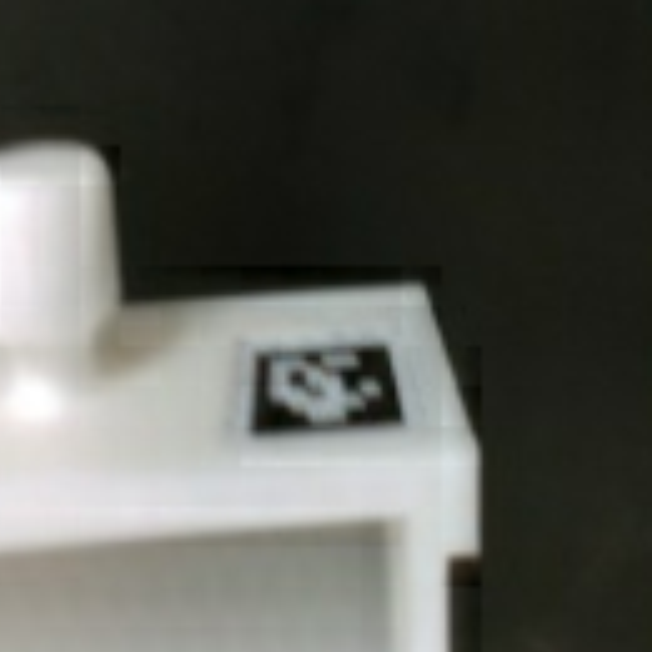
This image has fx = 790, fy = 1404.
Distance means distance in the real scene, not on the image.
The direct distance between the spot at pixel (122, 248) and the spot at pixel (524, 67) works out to 9.1 cm.
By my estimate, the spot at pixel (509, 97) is 17.4 cm from the camera.
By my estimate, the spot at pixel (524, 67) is 17.3 cm from the camera.
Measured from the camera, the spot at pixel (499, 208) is 17.8 cm away.
